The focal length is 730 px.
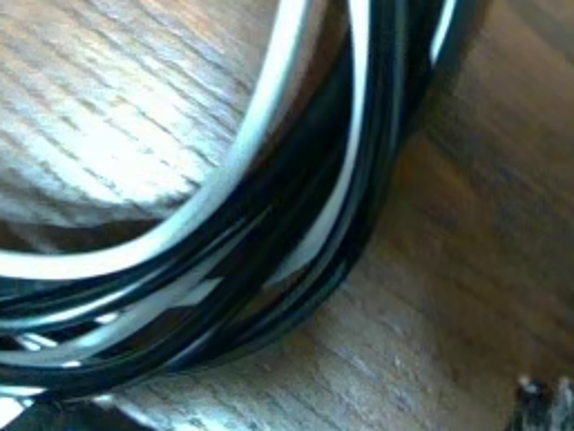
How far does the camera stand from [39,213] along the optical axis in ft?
0.331

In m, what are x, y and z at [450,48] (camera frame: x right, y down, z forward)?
(0.020, -0.020, 0.088)

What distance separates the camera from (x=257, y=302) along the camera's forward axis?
3.82 inches

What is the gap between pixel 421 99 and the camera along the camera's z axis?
0.294 feet

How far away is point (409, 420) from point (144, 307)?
0.040 metres

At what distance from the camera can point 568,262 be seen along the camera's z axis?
0.305 ft

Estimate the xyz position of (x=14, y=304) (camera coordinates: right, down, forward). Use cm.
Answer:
(-3.7, 1.2, 9.7)

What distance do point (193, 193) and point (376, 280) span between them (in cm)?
2.7

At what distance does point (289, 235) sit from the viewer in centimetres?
9.3

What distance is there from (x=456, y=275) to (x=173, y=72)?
46 millimetres

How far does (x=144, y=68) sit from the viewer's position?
0.094 metres

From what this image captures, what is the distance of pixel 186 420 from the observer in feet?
0.346

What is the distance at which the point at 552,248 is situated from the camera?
9.3 cm

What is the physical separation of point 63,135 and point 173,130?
0.015 metres

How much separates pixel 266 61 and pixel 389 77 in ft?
0.050

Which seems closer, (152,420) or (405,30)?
(405,30)

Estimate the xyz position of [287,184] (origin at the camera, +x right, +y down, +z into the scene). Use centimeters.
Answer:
(0.0, -0.4, 9.2)

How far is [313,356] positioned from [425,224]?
24mm

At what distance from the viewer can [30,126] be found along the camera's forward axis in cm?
9.8
